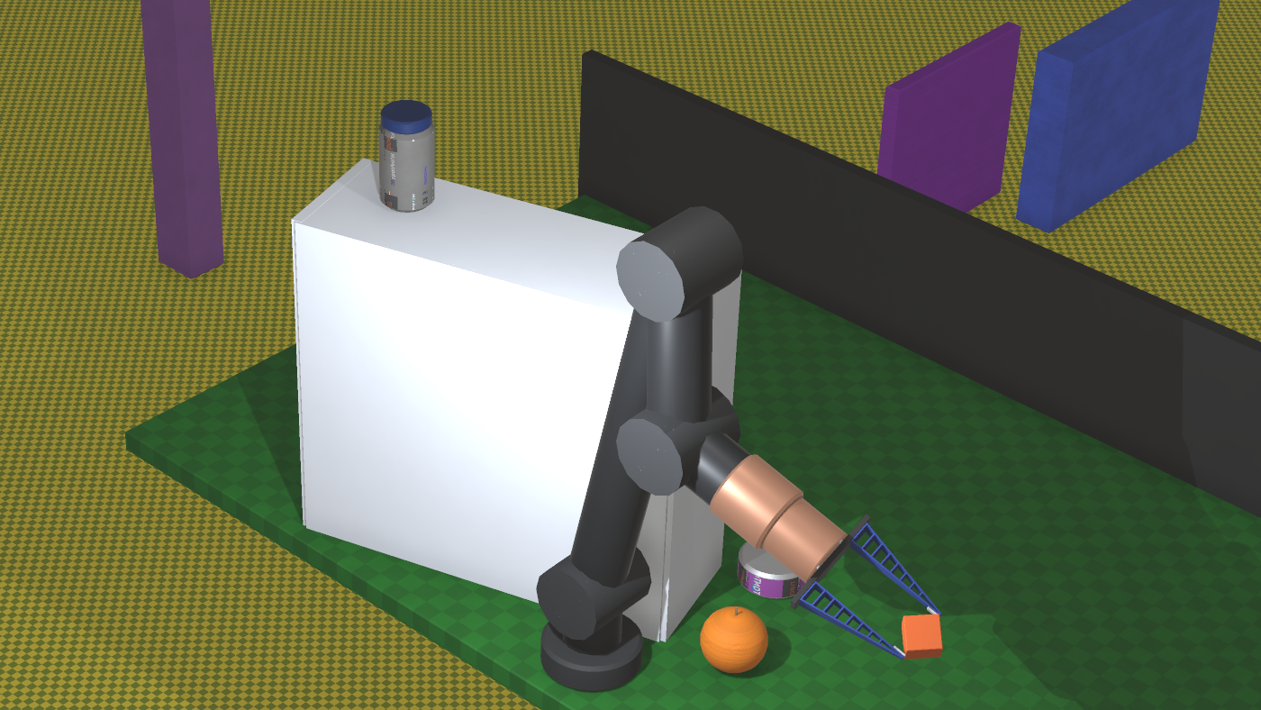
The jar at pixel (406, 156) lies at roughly 2.90 metres from the camera.
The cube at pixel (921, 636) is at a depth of 2.58 metres.
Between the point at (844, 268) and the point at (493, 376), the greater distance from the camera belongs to the point at (844, 268).
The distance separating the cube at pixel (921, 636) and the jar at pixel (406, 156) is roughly 0.78 metres.
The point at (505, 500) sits 2.98 metres from the camera.
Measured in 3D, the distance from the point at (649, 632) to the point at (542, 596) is 0.16 metres.
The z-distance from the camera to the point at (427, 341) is 2.92 metres.
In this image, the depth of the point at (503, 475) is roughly 2.97 metres.
